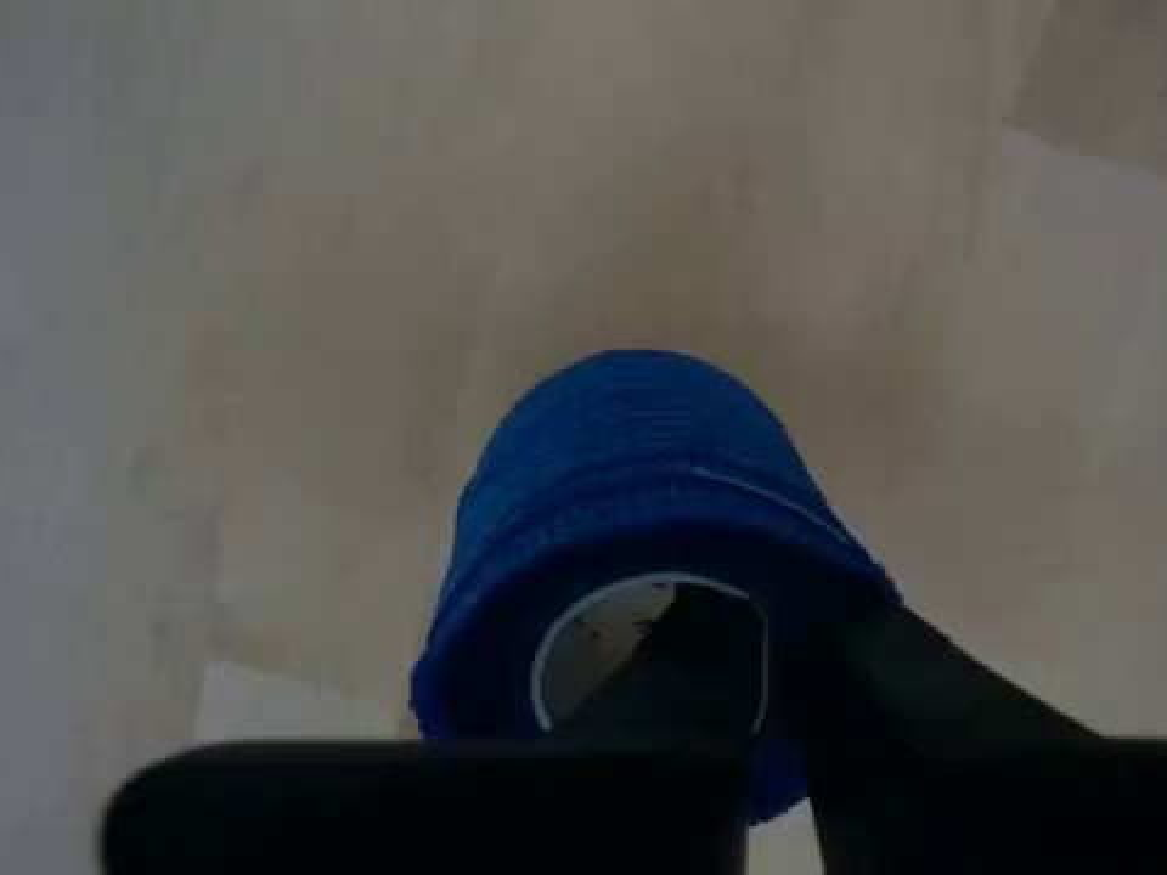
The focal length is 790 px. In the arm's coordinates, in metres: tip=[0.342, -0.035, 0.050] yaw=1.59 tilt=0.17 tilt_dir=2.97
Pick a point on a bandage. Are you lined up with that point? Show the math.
Bandage: at (630, 548)
Where the gripper would land: (739, 492)
Error right in the picture ≈ -0.017 m
Error up in the picture ≈ 0.013 m (as if seen from straight overhead; perspective puts the point's pixel below the landing spot)
Picture right, in the arm's axes = (cos(yaw), sin(yaw)) = (cos(1.59), sin(1.59)) = (-0.019, 1.000)
Picture up, in the arm's axes = (-sin(yaw), cos(yaw)) = (-1.000, -0.019)
Move = error right × picture right + error up × picture up = -0.017 × (-0.019, 1.000) + 0.013 × (-1.000, -0.019) = (-0.013, -0.017) m
New position = tip + move = (0.342, -0.035) + (-0.013, -0.017) = (0.329, -0.052) m
Distance to move = √((-0.013)² + (-0.017)²) = 0.021 m
Lined up (within 0.02 m)? 0.021 ≥ 0.02, so no
